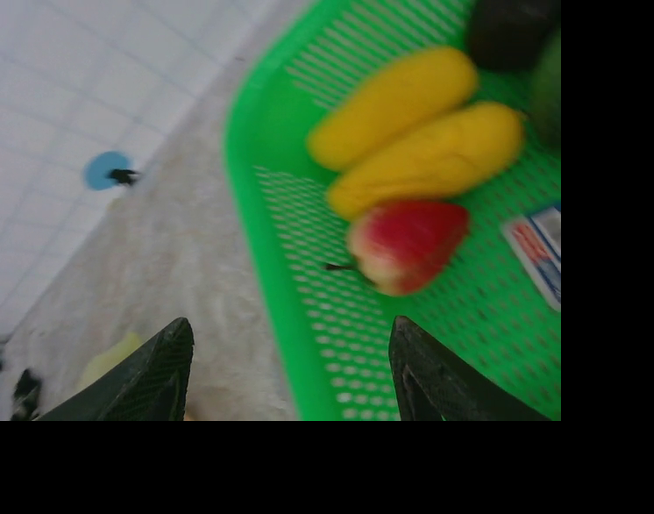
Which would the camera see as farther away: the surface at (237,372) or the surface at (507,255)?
The surface at (237,372)
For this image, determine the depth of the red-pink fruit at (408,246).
Approximately 190 millimetres
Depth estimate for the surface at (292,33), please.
Approximately 233 millimetres
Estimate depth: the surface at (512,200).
Approximately 209 millimetres
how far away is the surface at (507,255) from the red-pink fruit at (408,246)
Approximately 68 millimetres
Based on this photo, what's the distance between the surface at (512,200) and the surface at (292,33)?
Approximately 179 millimetres
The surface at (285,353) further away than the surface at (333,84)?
Nope
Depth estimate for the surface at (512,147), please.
Approximately 194 millimetres
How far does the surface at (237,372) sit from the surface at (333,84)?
Approximately 268 millimetres
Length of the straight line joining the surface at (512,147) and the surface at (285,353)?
Approximately 171 millimetres
